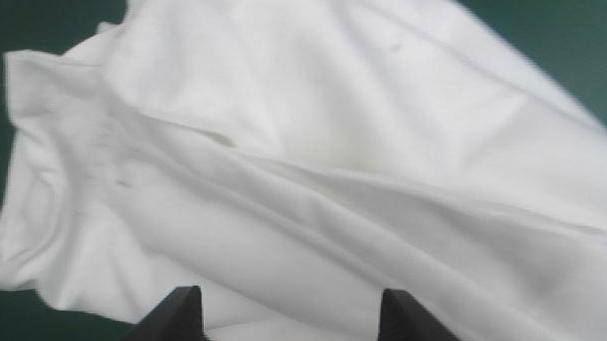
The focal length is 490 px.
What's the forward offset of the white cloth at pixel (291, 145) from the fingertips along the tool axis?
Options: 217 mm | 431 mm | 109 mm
109 mm
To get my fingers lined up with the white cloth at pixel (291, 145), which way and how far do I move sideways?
Right: 1 mm.
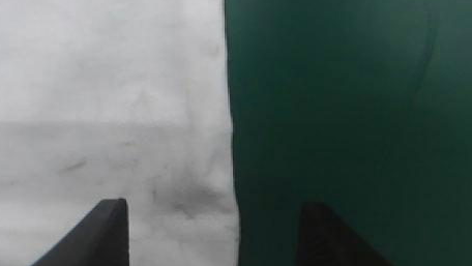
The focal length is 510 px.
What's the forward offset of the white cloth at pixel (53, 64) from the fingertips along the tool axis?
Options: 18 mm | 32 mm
32 mm
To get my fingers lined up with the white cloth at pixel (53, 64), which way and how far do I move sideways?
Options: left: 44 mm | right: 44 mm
left: 44 mm
